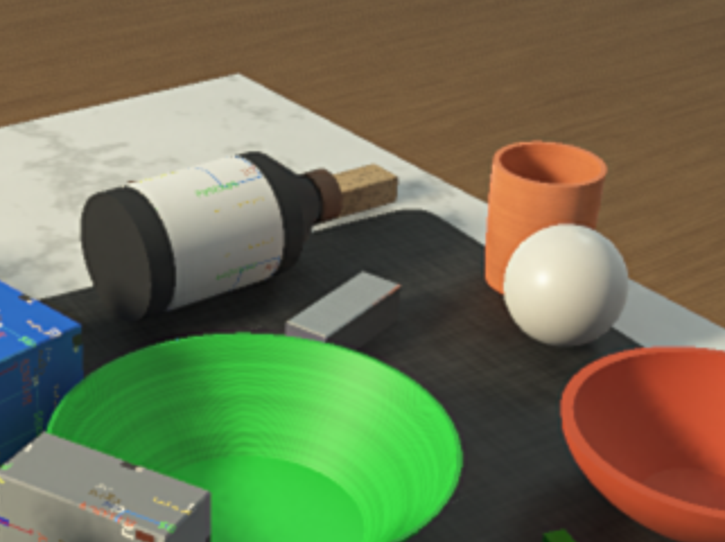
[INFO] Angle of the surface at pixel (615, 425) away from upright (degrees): 44
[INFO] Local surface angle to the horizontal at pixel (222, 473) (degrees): 0
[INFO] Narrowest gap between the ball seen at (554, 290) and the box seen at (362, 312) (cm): 5.2
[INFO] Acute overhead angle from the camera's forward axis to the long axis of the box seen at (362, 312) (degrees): 31
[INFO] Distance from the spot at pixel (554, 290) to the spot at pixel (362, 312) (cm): 9.4
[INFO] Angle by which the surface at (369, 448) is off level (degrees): 49
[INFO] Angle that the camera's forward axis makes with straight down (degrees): 62
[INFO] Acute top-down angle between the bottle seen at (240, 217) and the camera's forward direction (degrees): 48
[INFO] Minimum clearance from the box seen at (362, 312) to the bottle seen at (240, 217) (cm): 3.4
